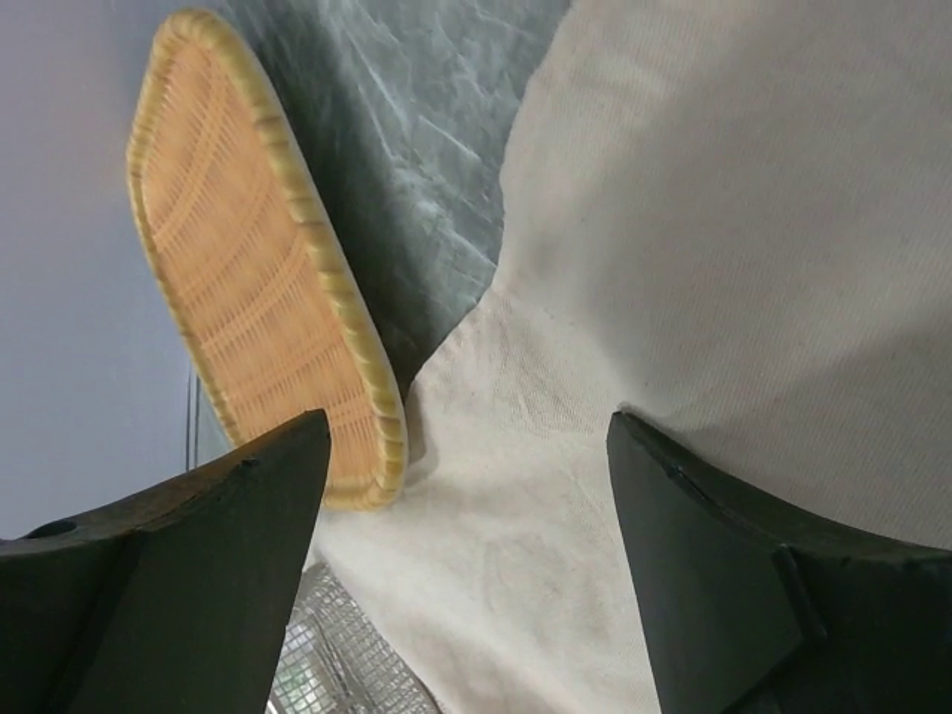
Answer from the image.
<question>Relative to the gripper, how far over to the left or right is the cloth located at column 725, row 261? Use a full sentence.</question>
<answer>Relative to the jaws, the side-to-side position of the cloth located at column 725, row 261 is 2.0 inches right.</answer>
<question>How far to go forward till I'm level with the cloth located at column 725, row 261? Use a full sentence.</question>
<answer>Projected onto the approach axis, the distance from the fingertips to the cloth located at column 725, row 261 comes to 0.2 inches.</answer>
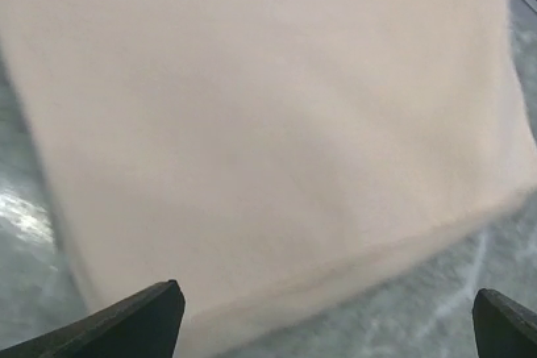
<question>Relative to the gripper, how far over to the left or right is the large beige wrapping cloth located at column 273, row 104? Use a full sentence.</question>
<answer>Relative to the jaws, the side-to-side position of the large beige wrapping cloth located at column 273, row 104 is 1.3 inches left.</answer>
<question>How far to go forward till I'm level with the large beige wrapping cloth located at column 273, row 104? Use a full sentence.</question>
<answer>Projected onto the approach axis, the distance from the fingertips to the large beige wrapping cloth located at column 273, row 104 comes to 5.6 inches.</answer>
